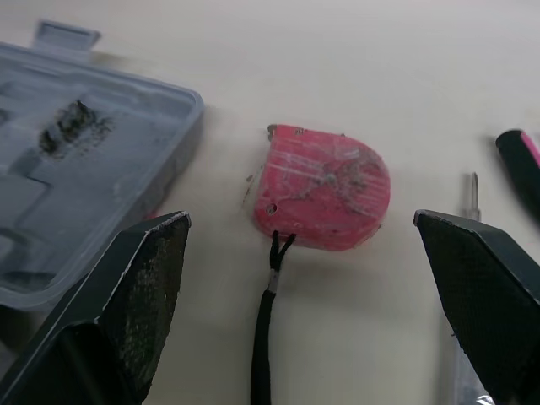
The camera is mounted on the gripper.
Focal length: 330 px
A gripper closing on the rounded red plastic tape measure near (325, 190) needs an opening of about 5.8 cm.
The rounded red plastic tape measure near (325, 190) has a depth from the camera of 14.6 cm.
